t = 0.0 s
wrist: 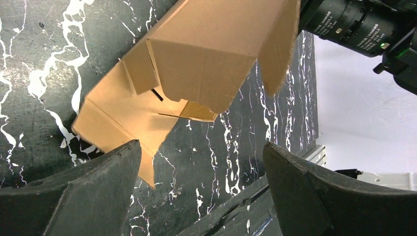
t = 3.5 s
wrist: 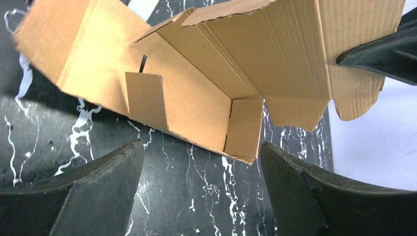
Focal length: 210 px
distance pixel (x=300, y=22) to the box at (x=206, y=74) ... 130 millimetres
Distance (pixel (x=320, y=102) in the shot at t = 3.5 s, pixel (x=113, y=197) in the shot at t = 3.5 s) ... 248 millimetres
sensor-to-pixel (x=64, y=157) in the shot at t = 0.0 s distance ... 171 millimetres
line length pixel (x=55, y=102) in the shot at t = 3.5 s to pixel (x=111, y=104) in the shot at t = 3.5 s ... 50 millimetres
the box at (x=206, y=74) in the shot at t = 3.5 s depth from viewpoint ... 268 millimetres
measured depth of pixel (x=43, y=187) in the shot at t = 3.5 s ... 68 millimetres
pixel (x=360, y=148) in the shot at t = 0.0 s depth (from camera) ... 679 millimetres
